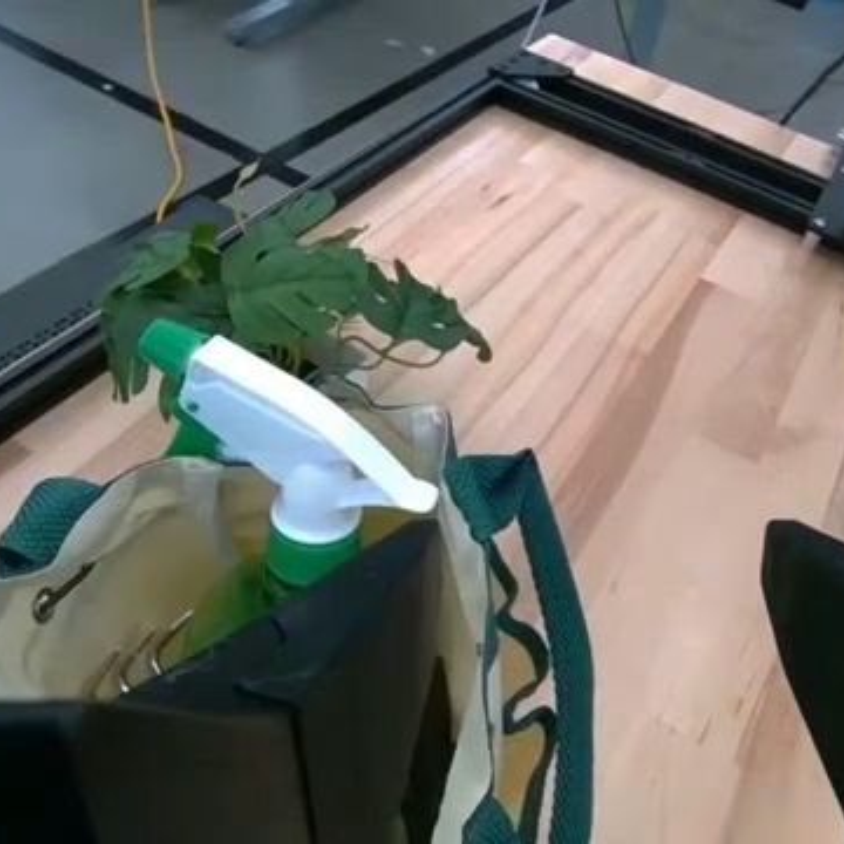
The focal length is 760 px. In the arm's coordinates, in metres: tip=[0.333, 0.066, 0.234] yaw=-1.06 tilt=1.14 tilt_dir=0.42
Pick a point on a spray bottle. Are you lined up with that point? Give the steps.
Spray bottle: at (289, 458)
Spot straight below the gripper: below the image
Offset right in the image: about -0.065 m
Offset up in the image: about 0.076 m
Image right, in the arm's axes = (cos(yaw), sin(yaw)) = (cos(-1.06), sin(-1.06)) = (0.489, -0.872)
Image up, in the arm's axes = (-sin(yaw), cos(yaw)) = (0.872, 0.489)
Move = offset right * image right + offset up * image up = -0.065 * (0.489, -0.872) + 0.076 * (0.872, 0.489) = (0.034, 0.094) m
Target = tip + move = (0.333, 0.066) + (0.034, 0.094) = (0.367, 0.160) m
Distance to move = sqrt(0.034^2 + 0.094^2) = 0.100 m
Lined up (within 0.02 m)? 0.100 >= 0.02, so no
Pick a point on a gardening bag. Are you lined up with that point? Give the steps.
Gardening bag: at (87, 552)
Spot straight below the gripper: below the image
Offset right in the image: about -0.117 m
Offset up in the image: about 0.057 m
Image right, in the arm's axes = (cos(yaw), sin(yaw)) = (cos(-1.06), sin(-1.06)) = (0.489, -0.872)
Image up, in the arm's axes = (-sin(yaw), cos(yaw)) = (0.872, 0.489)
Move = offset right * image right + offset up * image up = -0.117 * (0.489, -0.872) + 0.057 * (0.872, 0.489) = (-0.008, 0.130) m
Target = tip + move = (0.333, 0.066) + (-0.008, 0.130) = (0.325, 0.196) m
Distance to move = sqrt((-0.008)^2 + 0.130^2) = 0.130 m
Lined up (within 0.02 m)? 0.130 >= 0.02, so no
